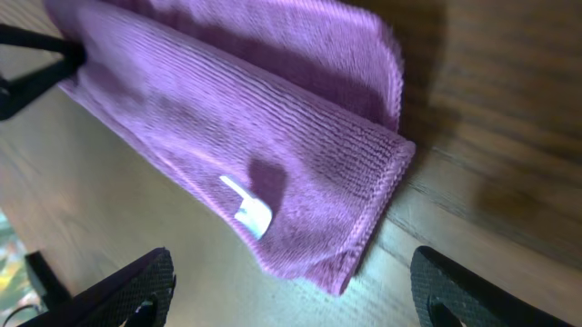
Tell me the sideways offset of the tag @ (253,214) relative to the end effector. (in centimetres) 1.8 centimetres left
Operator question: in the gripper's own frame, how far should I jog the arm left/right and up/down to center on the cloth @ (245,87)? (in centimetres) 1.9 centimetres left, 4.7 centimetres up
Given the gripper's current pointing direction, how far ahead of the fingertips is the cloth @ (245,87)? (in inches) 2.4 inches
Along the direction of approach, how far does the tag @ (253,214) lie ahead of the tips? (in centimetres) 5.7 centimetres
